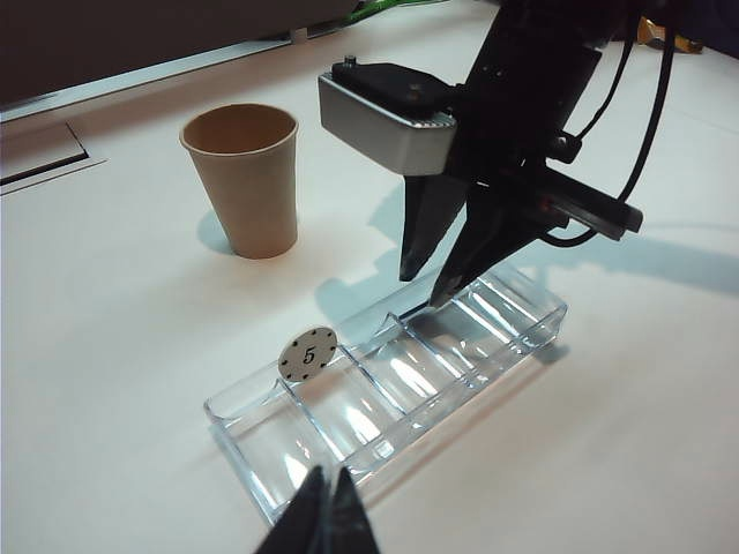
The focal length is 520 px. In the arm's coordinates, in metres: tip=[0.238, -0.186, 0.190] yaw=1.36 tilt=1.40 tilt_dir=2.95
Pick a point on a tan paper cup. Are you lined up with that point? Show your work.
Tan paper cup: pixel (226, 158)
Where the gripper would land if lowered vertically: below the picture
Offset right in the picture ≈ -0.092 m
Offset up in the picture ≈ 0.246 m
Picture right, in the arm's axes = (cos(yaw), sin(yaw)) = (cos(1.36), sin(1.36)) = (0.209, 0.978)
Picture up, in the arm's axes = (-sin(yaw), cos(yaw)) = (-0.978, 0.209)
Move = offset right · picture right + offset up · picture up = -0.092 · (0.209, 0.978) + 0.246 · (-0.978, 0.209) = (-0.260, -0.039) m
Goal = tip + move = (0.238, -0.186) + (-0.260, -0.039) = (-0.022, -0.225) m
Distance to move = √((-0.260)² + (-0.039)²) = 0.263 m
Lined up (within 0.02 m)? 0.263 ≥ 0.02, so no
